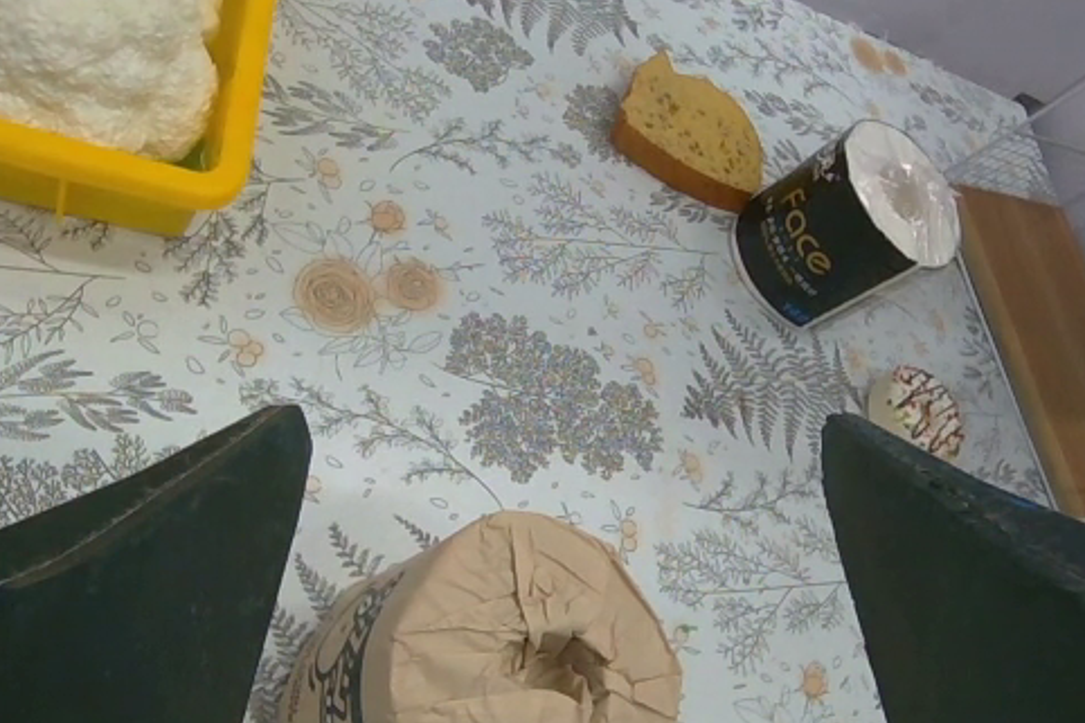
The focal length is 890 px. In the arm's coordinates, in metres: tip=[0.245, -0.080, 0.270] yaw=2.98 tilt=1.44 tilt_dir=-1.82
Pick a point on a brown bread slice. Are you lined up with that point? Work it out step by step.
Brown bread slice: pixel (685, 131)
Going straight down, the gripper lands at: (217, 659)
Offset right in the picture ~ 0.214 m
Offset up in the picture ~ 0.338 m
Picture right, in the arm's axes = (cos(yaw), sin(yaw)) = (cos(2.98), sin(2.98)) = (-0.987, 0.161)
Picture up, in the arm's axes = (-sin(yaw), cos(yaw)) = (-0.161, -0.987)
Move = offset right * picture right + offset up * picture up = 0.214 * (-0.987, 0.161) + 0.338 * (-0.161, -0.987) = (-0.266, -0.299) m
Goal = tip + move = (0.245, -0.080) + (-0.266, -0.299) = (-0.021, -0.379) m
Distance to move = sqrt((-0.266)**2 + (-0.299)**2) = 0.400 m
Lined up (within 0.02 m)? 0.400 >= 0.02, so no
